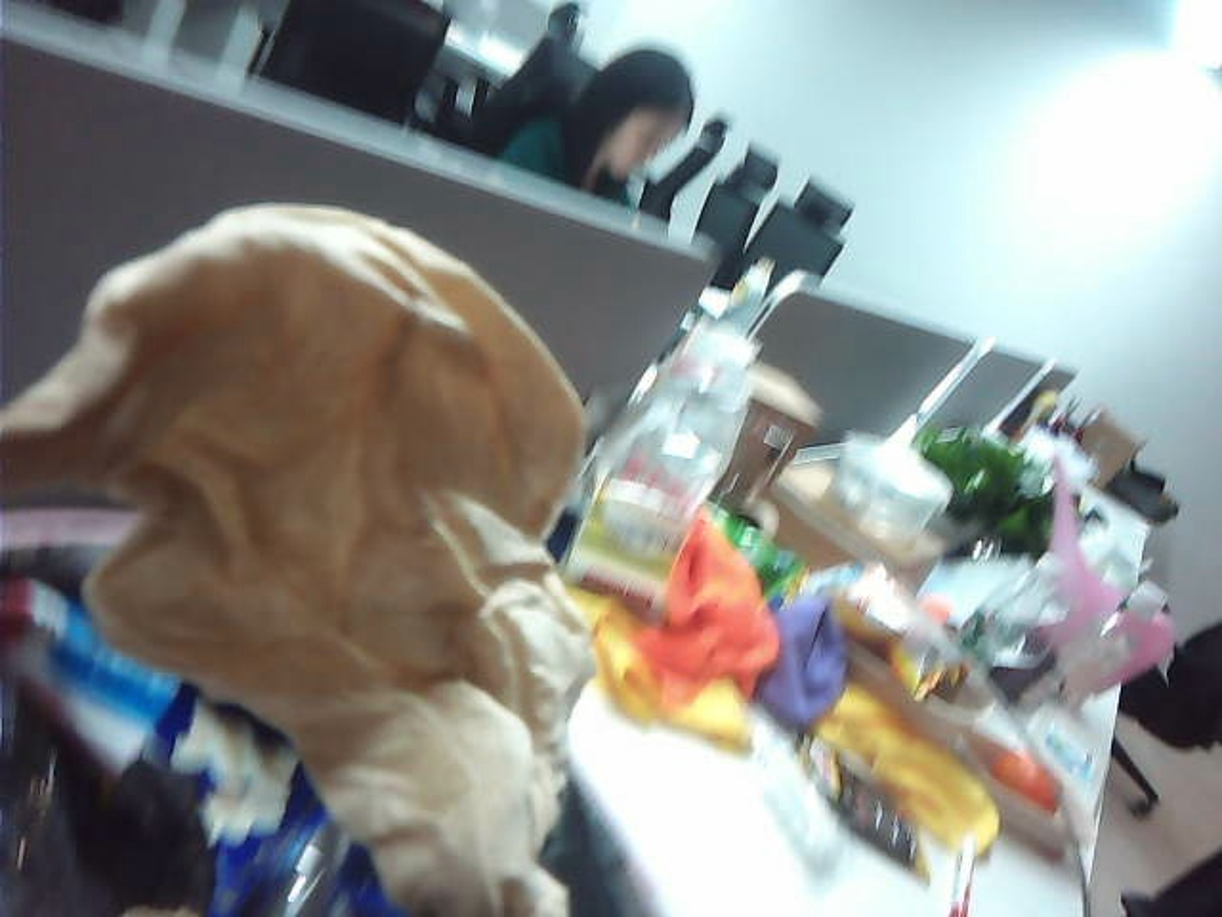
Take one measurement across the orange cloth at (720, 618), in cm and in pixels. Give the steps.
Real size ~ 15.6 cm
Edge pixels: (678, 704), (748, 563)
Size in pixels = sqrt((748 - 678)**2 + (704 - 563)**2) = 157 px
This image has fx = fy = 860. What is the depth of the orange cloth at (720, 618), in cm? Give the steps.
Depth = focal length * real size / size in pixels = 860 * 15.6 / 157 = 85.5 cm
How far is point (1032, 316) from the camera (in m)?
3.996
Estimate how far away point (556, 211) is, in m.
0.641
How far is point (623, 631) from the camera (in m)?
0.802
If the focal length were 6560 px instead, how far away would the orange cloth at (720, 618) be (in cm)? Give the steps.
Depth = focal length * real size / size in pixels = 6560 * 15.6 / 157 = 651.8 cm
